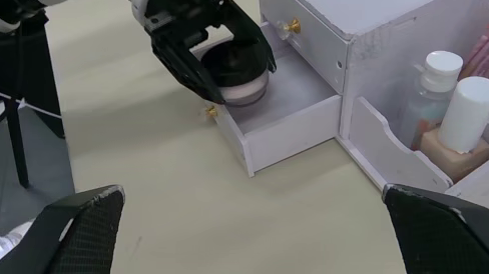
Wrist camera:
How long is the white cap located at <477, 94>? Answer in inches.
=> around 1.9 inches
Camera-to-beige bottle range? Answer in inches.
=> around 9.9 inches
